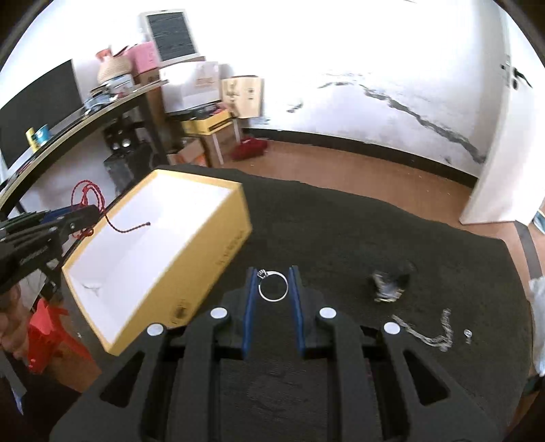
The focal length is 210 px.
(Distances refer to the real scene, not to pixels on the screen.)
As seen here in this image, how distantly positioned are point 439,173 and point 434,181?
12.1cm

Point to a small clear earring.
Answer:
(467,333)

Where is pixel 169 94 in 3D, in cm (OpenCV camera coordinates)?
(-69.9, -86.6, 107.7)

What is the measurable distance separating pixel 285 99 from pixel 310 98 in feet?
0.647

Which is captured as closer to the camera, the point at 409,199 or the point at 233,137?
the point at 409,199

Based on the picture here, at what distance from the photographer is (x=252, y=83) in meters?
1.306

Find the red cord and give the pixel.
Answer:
(90, 196)

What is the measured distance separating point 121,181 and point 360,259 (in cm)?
140.1

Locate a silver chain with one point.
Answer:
(446,341)

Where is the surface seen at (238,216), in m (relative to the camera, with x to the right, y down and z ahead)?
(-0.058, -0.010, 0.342)

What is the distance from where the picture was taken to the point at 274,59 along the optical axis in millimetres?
1184

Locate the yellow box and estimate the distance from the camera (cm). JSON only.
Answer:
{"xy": [204, 245], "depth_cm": 27.8}

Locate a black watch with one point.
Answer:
(390, 284)

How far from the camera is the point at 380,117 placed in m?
1.172

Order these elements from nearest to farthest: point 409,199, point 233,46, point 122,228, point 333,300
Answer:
point 333,300 < point 122,228 < point 409,199 < point 233,46

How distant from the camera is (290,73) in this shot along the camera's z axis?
1.228 m

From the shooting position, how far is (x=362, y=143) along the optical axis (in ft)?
4.496

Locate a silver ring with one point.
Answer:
(273, 286)

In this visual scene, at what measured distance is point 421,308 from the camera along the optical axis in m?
0.245

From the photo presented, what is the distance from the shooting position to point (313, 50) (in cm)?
103.5

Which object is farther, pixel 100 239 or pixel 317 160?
pixel 317 160

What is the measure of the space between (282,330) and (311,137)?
5.066ft

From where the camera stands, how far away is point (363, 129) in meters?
1.294
